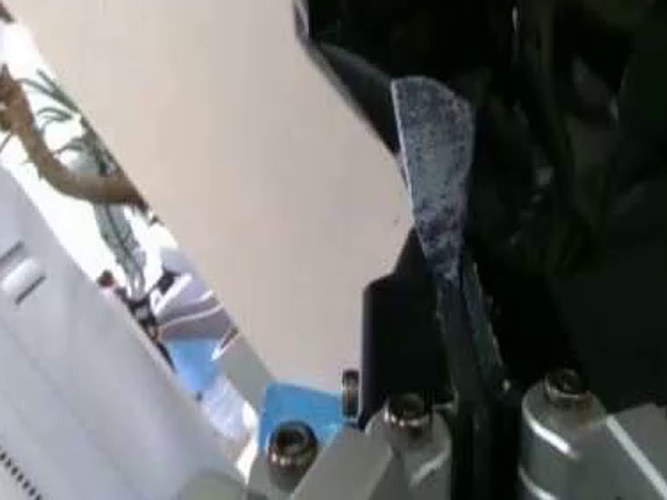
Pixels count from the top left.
The range from the camera to the point at x=320, y=332 is 59 cm.
The range from the camera to the point at x=47, y=497 is 112 cm.
The point at x=132, y=408 sits 123 cm from the camera.
